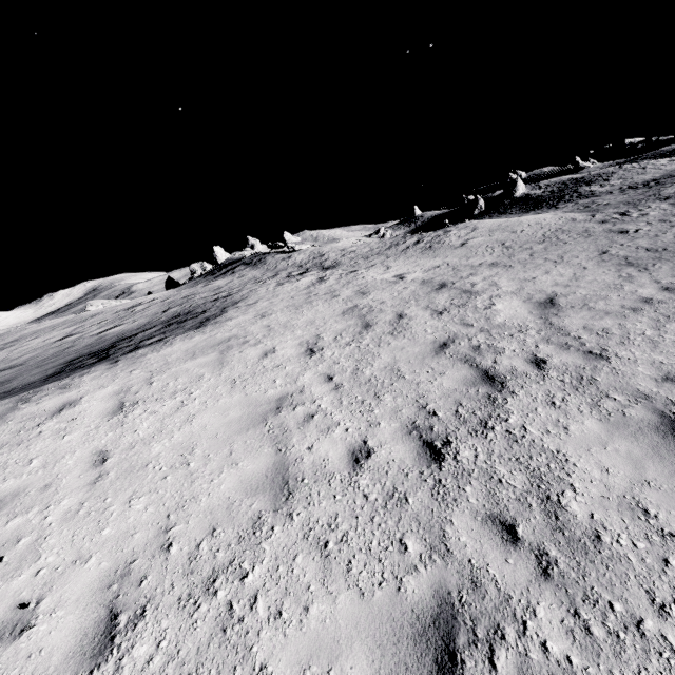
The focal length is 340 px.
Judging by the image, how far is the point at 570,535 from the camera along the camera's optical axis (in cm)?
349

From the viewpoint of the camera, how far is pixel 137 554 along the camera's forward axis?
3934mm

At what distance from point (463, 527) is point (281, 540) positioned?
6.76 ft

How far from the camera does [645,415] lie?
479 cm

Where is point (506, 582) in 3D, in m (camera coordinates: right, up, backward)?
(1.60, -2.32, -3.19)

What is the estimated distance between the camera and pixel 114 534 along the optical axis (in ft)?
13.8

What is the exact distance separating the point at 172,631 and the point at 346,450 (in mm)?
2754

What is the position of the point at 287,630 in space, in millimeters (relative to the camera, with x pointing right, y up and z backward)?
(-458, -2678, -3088)

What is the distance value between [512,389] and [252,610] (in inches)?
195

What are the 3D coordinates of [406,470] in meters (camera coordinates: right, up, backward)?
(0.94, -1.82, -4.60)

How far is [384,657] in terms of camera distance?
284cm

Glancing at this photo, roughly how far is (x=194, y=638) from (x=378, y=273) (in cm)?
1675

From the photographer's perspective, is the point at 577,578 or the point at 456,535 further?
the point at 456,535

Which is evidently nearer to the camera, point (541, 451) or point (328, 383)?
point (541, 451)

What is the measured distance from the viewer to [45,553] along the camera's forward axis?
13.4ft

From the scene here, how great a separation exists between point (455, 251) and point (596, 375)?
15.7 meters

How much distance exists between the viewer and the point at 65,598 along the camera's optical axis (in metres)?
3.58

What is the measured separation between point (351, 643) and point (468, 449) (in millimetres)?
2735

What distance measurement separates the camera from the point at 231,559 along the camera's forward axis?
12.3 ft

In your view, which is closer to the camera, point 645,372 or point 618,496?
point 618,496

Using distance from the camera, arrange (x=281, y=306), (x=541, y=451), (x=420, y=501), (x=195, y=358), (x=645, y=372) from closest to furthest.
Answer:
(x=420, y=501) < (x=541, y=451) < (x=645, y=372) < (x=195, y=358) < (x=281, y=306)

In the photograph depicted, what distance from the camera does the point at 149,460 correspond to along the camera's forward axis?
5336mm

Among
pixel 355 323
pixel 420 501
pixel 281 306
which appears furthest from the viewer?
pixel 281 306
